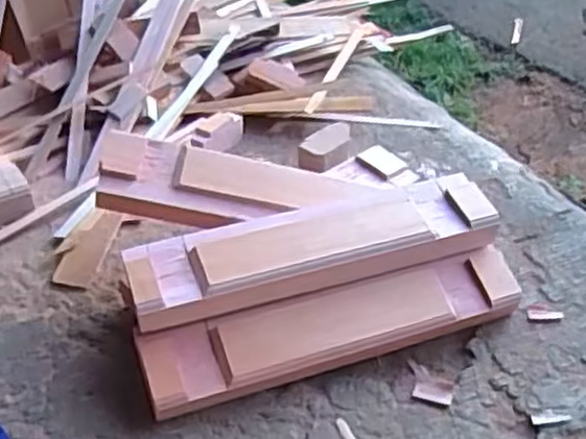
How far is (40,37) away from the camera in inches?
57.12

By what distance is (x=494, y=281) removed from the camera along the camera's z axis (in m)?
1.000

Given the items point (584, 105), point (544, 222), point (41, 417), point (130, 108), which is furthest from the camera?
point (584, 105)

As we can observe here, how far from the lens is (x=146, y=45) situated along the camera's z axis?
4.659ft

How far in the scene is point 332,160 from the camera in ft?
4.084

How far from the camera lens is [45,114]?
1.354 m

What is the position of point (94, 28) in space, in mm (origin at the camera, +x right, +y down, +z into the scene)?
(-373, -359, 1424)

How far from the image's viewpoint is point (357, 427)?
89.3 centimetres

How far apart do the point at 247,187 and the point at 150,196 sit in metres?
0.134

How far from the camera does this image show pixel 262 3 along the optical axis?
172.0 centimetres

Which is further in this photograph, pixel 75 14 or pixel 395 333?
pixel 75 14

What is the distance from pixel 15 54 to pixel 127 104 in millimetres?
313

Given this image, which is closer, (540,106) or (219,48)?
(219,48)

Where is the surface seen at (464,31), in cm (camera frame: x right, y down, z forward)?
(45.3, -49.7, 197.2)

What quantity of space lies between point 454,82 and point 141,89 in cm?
79.5

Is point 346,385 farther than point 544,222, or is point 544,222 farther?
point 544,222

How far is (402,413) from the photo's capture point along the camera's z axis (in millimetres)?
904

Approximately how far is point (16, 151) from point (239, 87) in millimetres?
422

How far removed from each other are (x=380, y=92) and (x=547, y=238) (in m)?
0.510

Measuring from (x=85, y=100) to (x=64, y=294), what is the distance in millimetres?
429

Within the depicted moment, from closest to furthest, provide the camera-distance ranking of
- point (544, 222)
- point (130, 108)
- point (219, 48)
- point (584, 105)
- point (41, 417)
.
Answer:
1. point (41, 417)
2. point (544, 222)
3. point (130, 108)
4. point (219, 48)
5. point (584, 105)

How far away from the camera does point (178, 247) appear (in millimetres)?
955

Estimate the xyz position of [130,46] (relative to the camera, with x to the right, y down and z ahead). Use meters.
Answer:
(-0.310, -0.330, 1.439)
